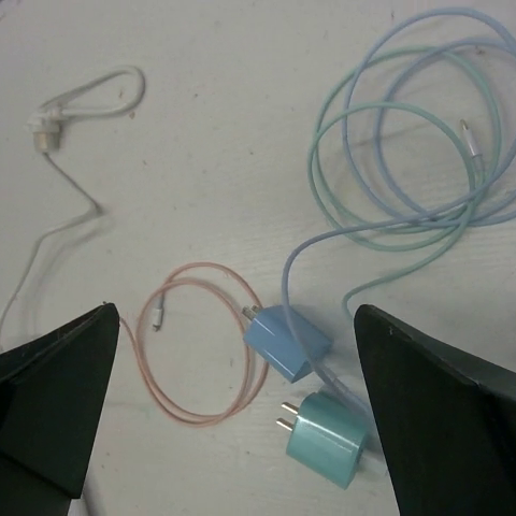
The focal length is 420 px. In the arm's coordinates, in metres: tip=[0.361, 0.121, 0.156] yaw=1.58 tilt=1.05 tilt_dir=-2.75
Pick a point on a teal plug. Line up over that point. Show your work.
Teal plug: at (328, 438)
Going straight down, the gripper lands at: (359, 303)
Error right in the picture ≈ -0.013 m
Error up in the picture ≈ -0.080 m
Picture right, in the arm's axes = (cos(yaw), sin(yaw)) = (cos(1.58), sin(1.58)) = (-0.009, 1.000)
Picture up, in the arm's axes = (-sin(yaw), cos(yaw)) = (-1.000, -0.009)
Move = error right * picture right + error up * picture up = -0.013 * (-0.009, 1.000) + (-0.080) * (-1.000, -0.009) = (0.080, -0.012) m
Goal = tip + move = (0.361, 0.121) + (0.080, -0.012) = (0.441, 0.109) m
Length of the move = sqrt(0.080^2 + (-0.012)^2) = 0.081 m
Lined up before the move (within 0.02 m)? 0.081 >= 0.02, so no
